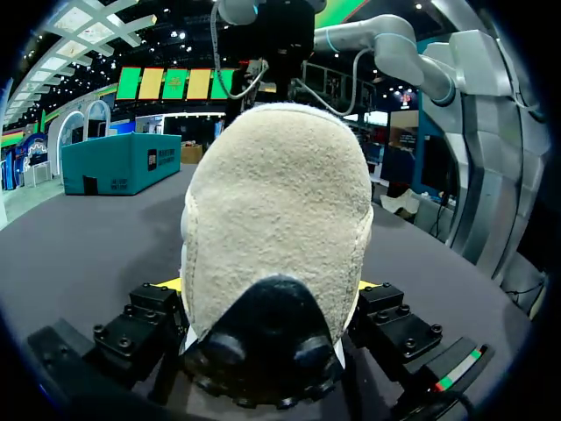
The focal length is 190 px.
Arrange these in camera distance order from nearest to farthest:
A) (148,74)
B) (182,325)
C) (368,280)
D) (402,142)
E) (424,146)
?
(182,325)
(368,280)
(424,146)
(402,142)
(148,74)

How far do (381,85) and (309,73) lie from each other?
2.627m

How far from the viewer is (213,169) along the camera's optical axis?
5.7 cm

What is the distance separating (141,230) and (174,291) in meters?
0.190

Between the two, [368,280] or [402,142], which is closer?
[368,280]

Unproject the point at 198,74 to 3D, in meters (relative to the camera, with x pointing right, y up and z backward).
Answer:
(-2.026, 3.612, -3.646)

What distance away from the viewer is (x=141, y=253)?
0.157m

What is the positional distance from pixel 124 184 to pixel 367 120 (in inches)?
124.33

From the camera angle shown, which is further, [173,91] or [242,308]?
[173,91]

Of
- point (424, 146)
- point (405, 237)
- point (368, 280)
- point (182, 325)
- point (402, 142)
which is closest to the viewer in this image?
point (182, 325)

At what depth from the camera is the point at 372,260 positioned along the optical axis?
0.636 feet

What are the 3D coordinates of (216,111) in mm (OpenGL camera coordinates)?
(-1449, 2460, -4032)

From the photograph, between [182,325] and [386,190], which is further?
[386,190]

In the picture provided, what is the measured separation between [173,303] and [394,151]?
4196mm

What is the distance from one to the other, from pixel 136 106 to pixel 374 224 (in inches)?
240.98

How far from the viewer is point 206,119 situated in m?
4.004

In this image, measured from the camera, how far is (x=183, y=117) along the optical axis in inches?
152.88

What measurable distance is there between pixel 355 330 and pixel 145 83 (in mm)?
6220

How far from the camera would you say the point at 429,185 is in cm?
92.7

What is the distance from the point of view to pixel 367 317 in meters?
0.060

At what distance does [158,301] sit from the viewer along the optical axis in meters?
0.057

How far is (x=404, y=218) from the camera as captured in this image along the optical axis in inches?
68.83

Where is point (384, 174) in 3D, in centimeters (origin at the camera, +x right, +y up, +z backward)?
(237.3, 75.9, -347.2)
